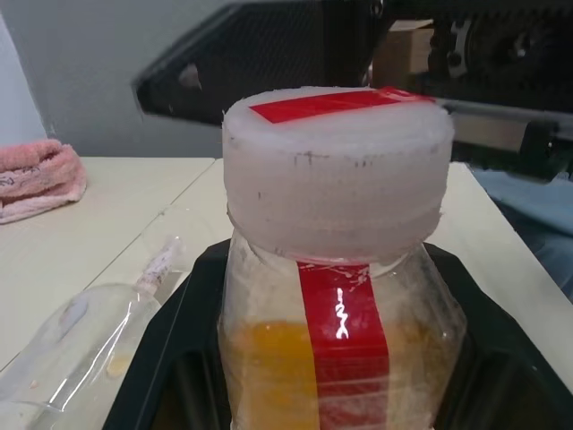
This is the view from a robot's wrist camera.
depth check: the orange drink @ <269, 359> vs point <13, 214>, which is farther
point <13, 214>
Length of the straight line joining the orange drink @ <269, 359> and point <543, 85>? I need it in inches. Just the number.
3
From where this photo was taken, how far away is point <212, 260>? I need it in inches. Just the number.
3
Compute the depth of point <178, 107> in camera coordinates. I need it in inches. Just the number.
3
I want to know how far point <543, 85> is from the camera. I need it in inches. Just the number.
3
Point <13, 214> to point <192, 309>, how far? I need it in inches. Just the number.
19
